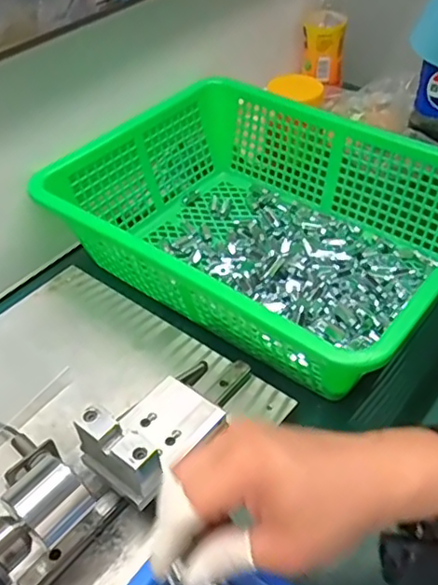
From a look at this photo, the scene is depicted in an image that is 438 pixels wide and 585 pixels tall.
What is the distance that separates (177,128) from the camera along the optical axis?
28.80 inches

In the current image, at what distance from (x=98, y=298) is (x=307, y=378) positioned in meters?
0.232

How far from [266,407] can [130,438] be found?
143 mm

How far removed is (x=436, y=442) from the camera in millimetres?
345

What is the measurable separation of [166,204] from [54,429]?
0.338 metres

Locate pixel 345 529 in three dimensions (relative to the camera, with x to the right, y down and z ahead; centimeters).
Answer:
(6.9, 12.9, 32.1)

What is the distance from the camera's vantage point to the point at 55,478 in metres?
0.366

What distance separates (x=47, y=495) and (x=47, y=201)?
31.1 cm

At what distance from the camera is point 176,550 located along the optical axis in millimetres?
323

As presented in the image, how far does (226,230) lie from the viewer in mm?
709

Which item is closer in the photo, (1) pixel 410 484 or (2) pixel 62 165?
(1) pixel 410 484

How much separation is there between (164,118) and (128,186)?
0.304 ft

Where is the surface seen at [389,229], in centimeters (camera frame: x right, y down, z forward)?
(19.6, -7.2, 67.8)

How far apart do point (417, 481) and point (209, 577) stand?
12.8 centimetres

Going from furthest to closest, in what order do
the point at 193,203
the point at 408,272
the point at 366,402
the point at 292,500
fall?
the point at 193,203
the point at 408,272
the point at 366,402
the point at 292,500

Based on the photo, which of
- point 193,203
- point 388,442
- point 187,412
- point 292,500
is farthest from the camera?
point 193,203

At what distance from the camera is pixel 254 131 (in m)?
0.749

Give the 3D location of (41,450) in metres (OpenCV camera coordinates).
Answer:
(-0.129, 0.115, 0.441)

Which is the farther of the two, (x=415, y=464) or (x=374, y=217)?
(x=374, y=217)

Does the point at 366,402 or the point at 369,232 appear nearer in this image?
the point at 366,402

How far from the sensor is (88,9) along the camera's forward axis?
2.176 feet

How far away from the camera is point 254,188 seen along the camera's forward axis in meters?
0.763

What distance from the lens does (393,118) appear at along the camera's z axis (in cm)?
79.7
